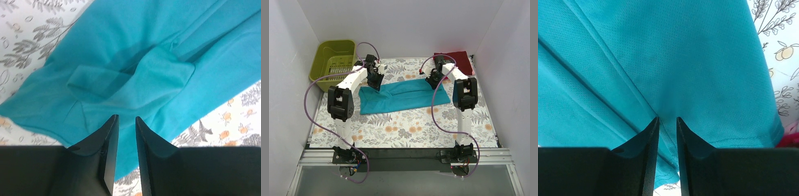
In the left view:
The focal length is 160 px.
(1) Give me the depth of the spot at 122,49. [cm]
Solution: 18.2 cm
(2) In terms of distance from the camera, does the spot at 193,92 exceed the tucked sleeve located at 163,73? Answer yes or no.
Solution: yes
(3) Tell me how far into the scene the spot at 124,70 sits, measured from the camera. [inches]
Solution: 7.5 in
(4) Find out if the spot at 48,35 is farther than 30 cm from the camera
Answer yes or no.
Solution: no
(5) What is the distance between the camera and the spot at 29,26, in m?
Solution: 0.169 m
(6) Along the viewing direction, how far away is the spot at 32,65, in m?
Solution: 0.188 m
